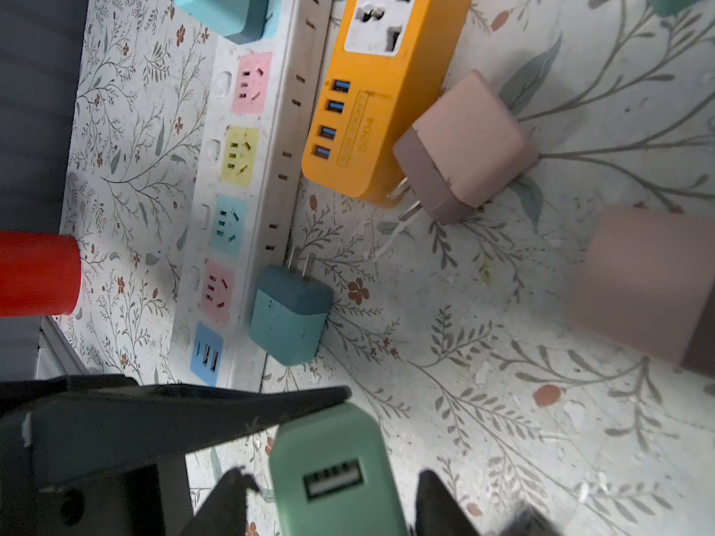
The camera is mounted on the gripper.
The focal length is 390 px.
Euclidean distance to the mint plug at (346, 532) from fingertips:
0.016 m
